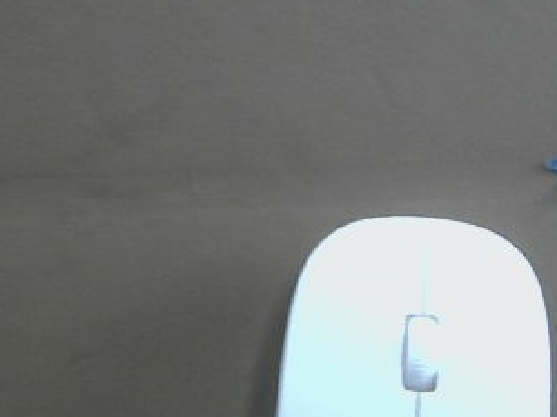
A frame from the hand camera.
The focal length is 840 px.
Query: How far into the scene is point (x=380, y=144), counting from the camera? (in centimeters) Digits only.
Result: 19.2
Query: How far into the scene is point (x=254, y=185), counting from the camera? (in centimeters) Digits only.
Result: 19.4
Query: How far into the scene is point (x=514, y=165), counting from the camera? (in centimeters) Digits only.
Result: 19.1
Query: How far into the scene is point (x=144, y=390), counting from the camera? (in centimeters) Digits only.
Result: 19.9
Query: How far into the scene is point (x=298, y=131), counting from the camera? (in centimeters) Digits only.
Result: 19.2
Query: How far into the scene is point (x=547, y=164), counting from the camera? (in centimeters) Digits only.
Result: 19.1
